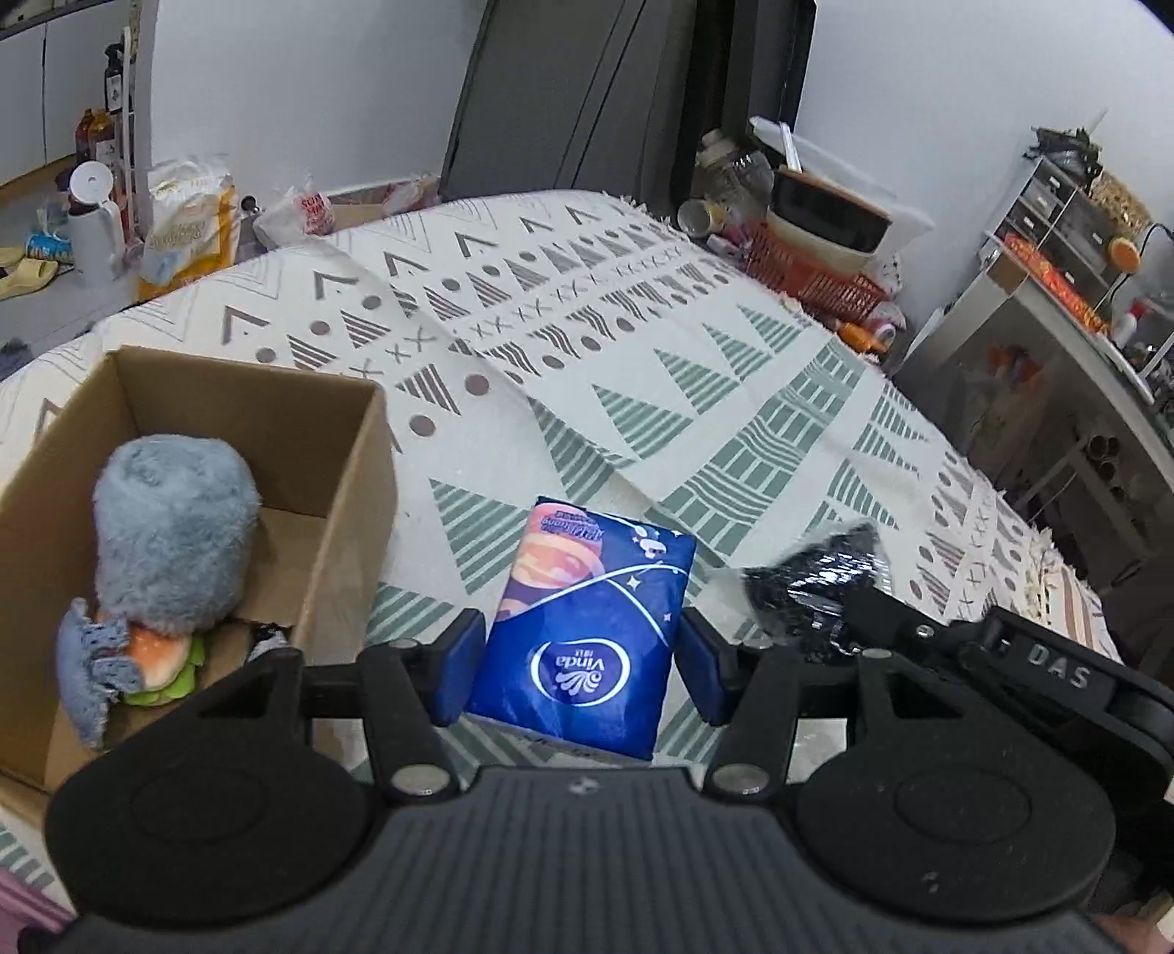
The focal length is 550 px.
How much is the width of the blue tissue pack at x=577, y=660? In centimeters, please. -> 4.5 cm
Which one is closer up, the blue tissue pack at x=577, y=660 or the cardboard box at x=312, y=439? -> the blue tissue pack
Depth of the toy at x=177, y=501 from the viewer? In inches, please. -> 6.6 in
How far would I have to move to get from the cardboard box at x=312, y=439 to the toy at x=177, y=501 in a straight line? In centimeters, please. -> 7.0 cm
